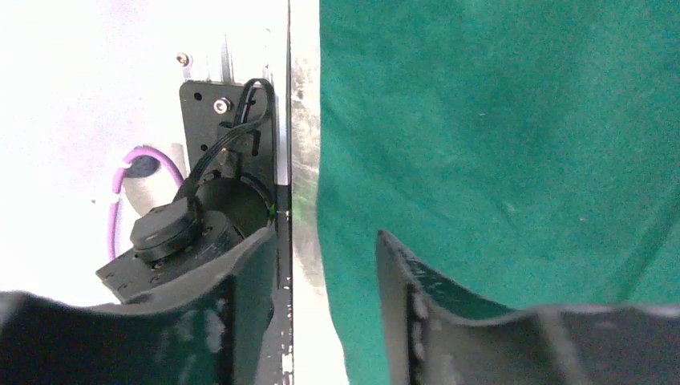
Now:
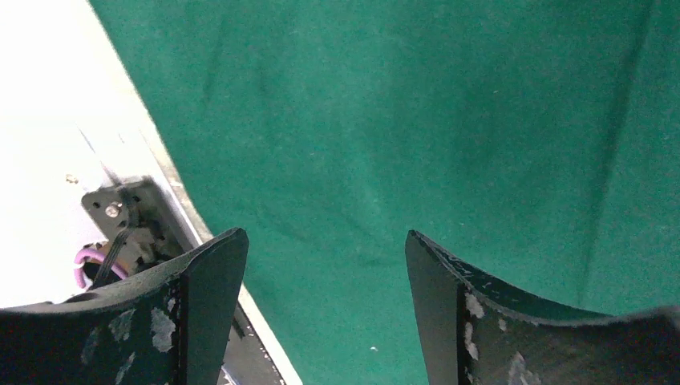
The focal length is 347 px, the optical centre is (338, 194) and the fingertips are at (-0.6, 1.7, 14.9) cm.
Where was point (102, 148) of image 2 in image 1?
[235, 35]
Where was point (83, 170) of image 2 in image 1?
[200, 53]
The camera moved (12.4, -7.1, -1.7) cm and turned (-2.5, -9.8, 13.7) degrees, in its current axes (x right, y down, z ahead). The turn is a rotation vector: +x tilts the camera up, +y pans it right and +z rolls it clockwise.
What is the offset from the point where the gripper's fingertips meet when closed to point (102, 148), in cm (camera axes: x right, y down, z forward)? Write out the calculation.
Match in image 1: (235, 35)
Lens distortion: small
Without the rotation = (235, 35) rotated by (2.5, 9.8, -13.7) degrees = (260, 45)
Shift in x = 260 - 102 = 158 px
Pixels from centre = 260 - 338 = -78 px
Depth = (focal length * move right - pixels from centre * move ahead) / shift = (347 * 12.4 - (-78) * (-1.7)) / 158 = (4302.8 - 132.6) / 158 = 4170.2 / 158 = 26.4 cm
Right of the camera ~ -18.2 cm
Down from the camera ~ -3.5 cm
From the fingertips = (right, down, depth) - fingertips = (-18.2, -3.5, 26.4) - (-0.6, 1.7, 14.9) = (-17.6, -5.2, 11.5) cm
Would closing now pinch that exact spot? no
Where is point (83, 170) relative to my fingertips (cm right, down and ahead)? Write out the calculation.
Match in image 1: (200, 53)
Lens distortion: small
Without the rotation = (200, 53) rotated by (2.5, 9.8, -13.7) degrees = (234, 73)
Shift in x = 234 - 83 = 151 px
Pixels from centre = 234 - 338 = -104 px
Depth = (focal length * move right - pixels from centre * move ahead) / shift = (347 * 12.4 - (-104) * (-1.7)) / 151 = (4302.8 - 176.8) / 151 = 4126 / 151 = 27.3 cm
Right of the camera ~ -20.4 cm
Down from the camera ~ -1.9 cm
From the fingertips = (right, down, depth) - fingertips = (-20.4, -1.9, 27.3) - (-0.6, 1.7, 14.9) = (-19.8, -3.6, 12.4) cm
Would closing now pinch that exact spot? no
